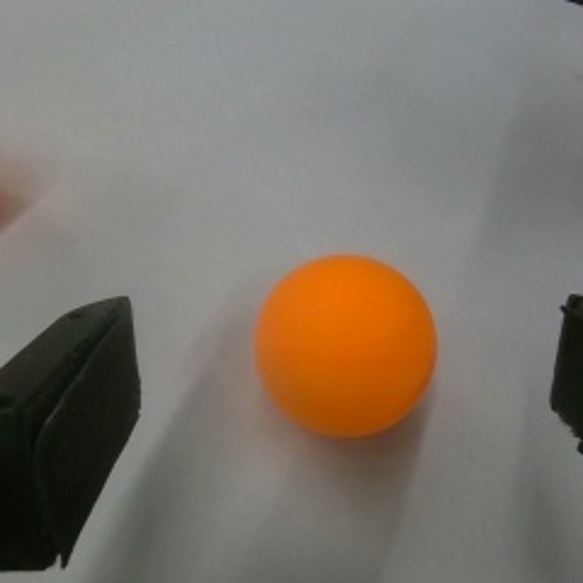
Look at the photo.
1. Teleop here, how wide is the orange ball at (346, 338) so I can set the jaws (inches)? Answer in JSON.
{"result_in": 1.5}
